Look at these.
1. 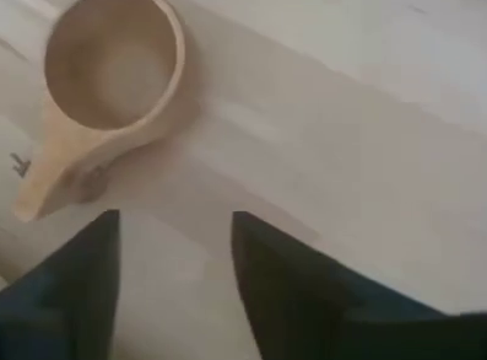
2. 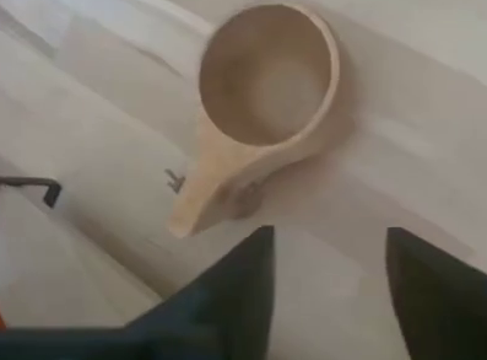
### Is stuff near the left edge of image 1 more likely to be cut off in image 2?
no

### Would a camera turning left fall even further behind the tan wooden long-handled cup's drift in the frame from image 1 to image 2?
yes

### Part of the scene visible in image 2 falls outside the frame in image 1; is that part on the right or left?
left

